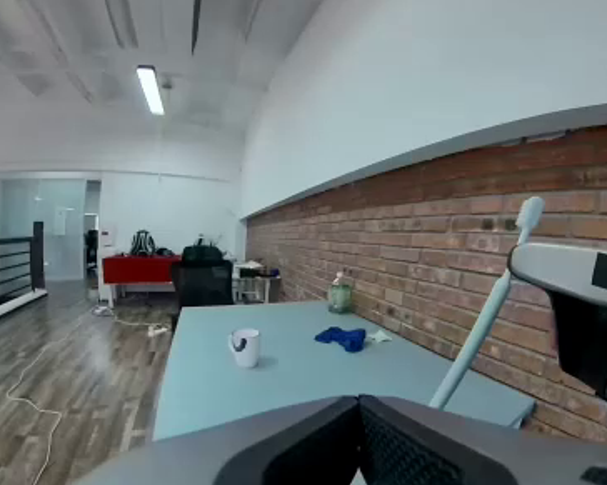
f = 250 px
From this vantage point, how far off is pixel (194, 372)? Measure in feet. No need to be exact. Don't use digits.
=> Two feet
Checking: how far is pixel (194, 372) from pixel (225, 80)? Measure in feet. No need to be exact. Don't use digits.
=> Twelve feet
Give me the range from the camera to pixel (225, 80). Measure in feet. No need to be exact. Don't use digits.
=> Eleven feet
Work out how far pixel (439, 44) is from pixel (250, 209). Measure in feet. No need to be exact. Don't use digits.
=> Ten feet
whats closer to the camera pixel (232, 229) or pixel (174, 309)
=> Pixel (174, 309)
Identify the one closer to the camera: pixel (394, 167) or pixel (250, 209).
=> Pixel (394, 167)
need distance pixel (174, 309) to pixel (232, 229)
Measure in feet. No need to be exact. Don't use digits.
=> Six feet
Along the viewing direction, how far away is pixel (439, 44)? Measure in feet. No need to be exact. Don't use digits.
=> Two feet
